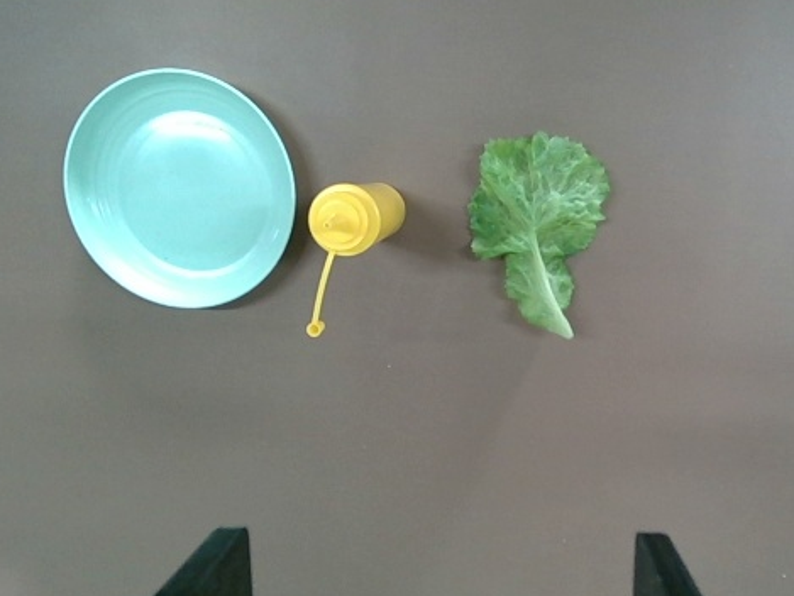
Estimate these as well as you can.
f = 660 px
- end effector tip to the lettuce seen at (535, 212) distance: 412 mm.
